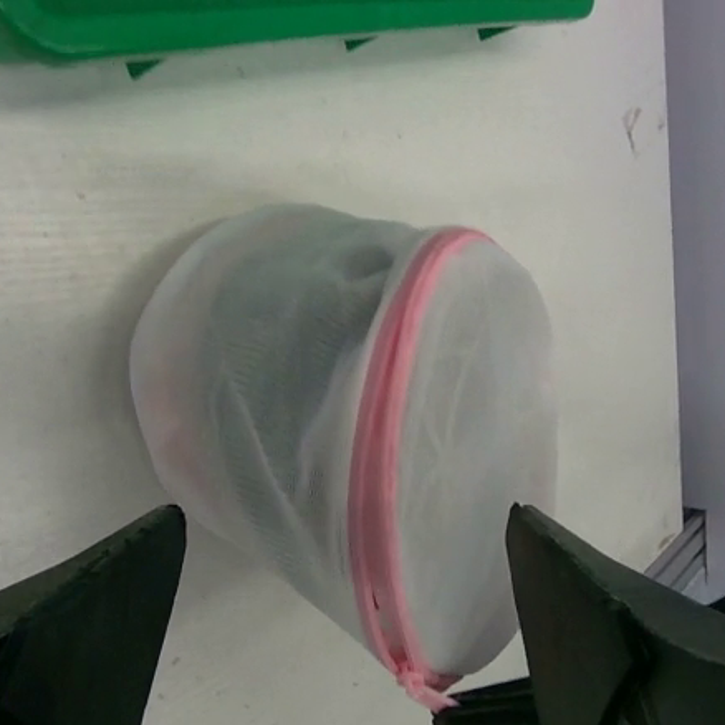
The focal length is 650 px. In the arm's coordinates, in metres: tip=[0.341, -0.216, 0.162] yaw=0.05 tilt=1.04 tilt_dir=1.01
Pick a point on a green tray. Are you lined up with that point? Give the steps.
Green tray: pixel (50, 32)
Going straight down, the gripper lands at: (92, 446)
Gap right in the picture ≈ -0.034 m
Gap up in the picture ≈ 0.128 m
Picture right, in the arm's axes = (cos(yaw), sin(yaw)) = (cos(0.05), sin(0.05)) = (0.999, 0.050)
Picture up, in the arm's axes = (-sin(yaw), cos(yaw)) = (-0.050, 0.999)
Move = gap right · picture right + gap up · picture up = -0.034 · (0.999, 0.050) + 0.128 · (-0.050, 0.999) = (-0.040, 0.126) m
Target = tip + move = (0.341, -0.216) + (-0.040, 0.126) = (0.301, -0.090) m
Length of the move = √((-0.040)² + 0.126²) = 0.132 m
Lined up (within 0.02 m)? 0.132 ≥ 0.02, so no
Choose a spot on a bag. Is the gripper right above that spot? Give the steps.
Bag: pixel (343, 396)
Going straight down, the gripper lands at: (92, 446)
Gap right in the picture ≈ 0.023 m
Gap up in the picture ≈ 0.024 m
Picture right, in the arm's axes = (cos(yaw), sin(yaw)) = (cos(0.05), sin(0.05)) = (0.999, 0.050)
Picture up, in the arm's axes = (-sin(yaw), cos(yaw)) = (-0.050, 0.999)
Move = gap right · picture right + gap up · picture up = 0.023 · (0.999, 0.050) + 0.024 · (-0.050, 0.999) = (0.022, 0.025) m
Target = tip + move = (0.341, -0.216) + (0.022, 0.025) = (0.363, -0.191) m
Length of the move = √(0.022² + 0.025²) = 0.033 m
Lined up (within 0.02 m)? 0.033 ≥ 0.02, so no
